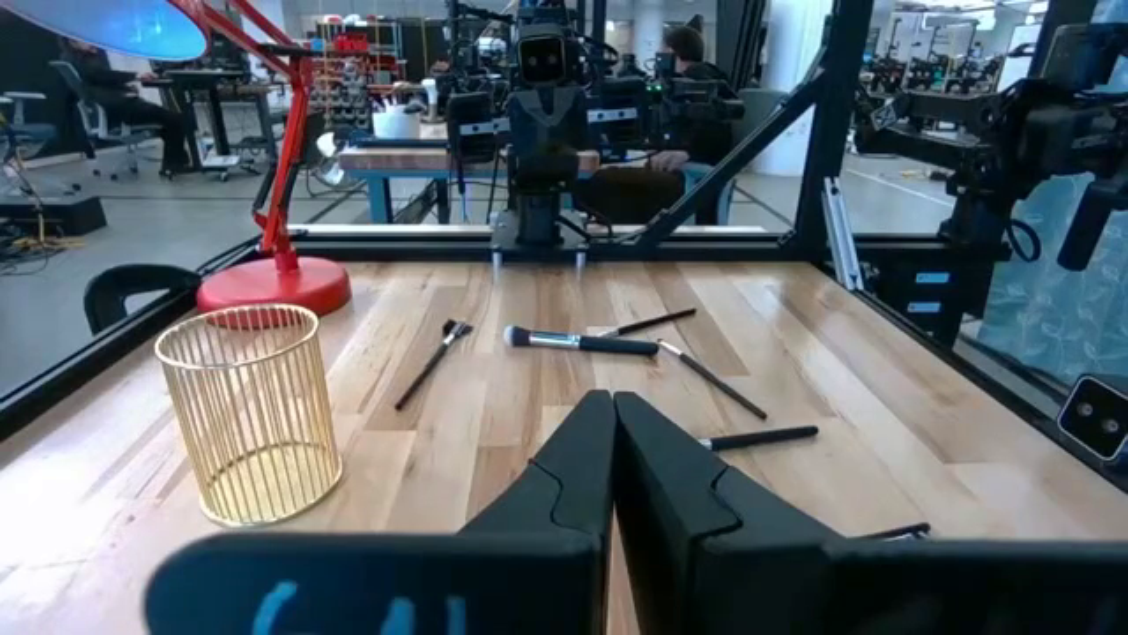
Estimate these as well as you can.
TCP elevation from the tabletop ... 6.9 inches
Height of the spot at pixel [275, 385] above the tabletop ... 3.2 inches
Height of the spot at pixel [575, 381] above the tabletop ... 0.0 inches
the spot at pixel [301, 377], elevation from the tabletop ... 3.1 inches
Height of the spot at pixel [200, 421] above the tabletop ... 2.7 inches
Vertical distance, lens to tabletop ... 9.4 inches
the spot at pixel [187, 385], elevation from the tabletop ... 3.5 inches
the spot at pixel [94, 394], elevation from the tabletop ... 0.0 inches
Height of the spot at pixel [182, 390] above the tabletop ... 3.4 inches
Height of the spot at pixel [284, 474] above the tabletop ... 1.1 inches
